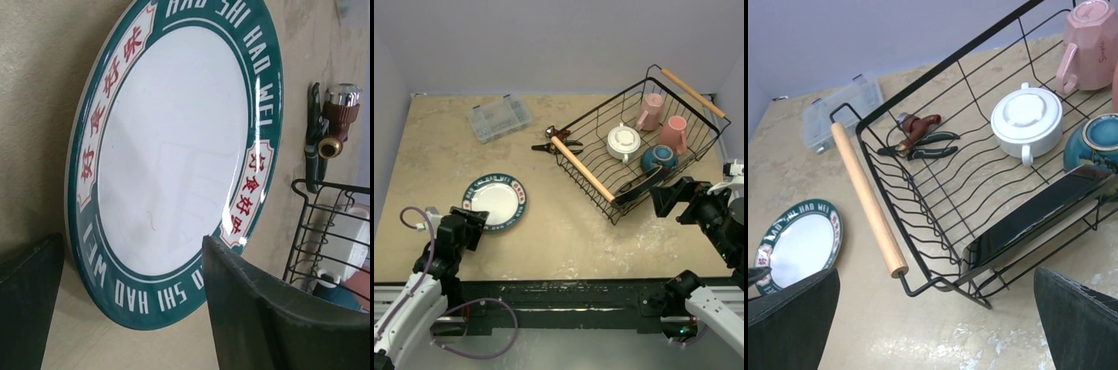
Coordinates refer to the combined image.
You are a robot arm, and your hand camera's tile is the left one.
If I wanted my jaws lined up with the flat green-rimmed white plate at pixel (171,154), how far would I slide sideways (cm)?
right by 2.1 cm
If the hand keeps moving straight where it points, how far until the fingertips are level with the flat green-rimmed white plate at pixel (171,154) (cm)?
about 6.1 cm
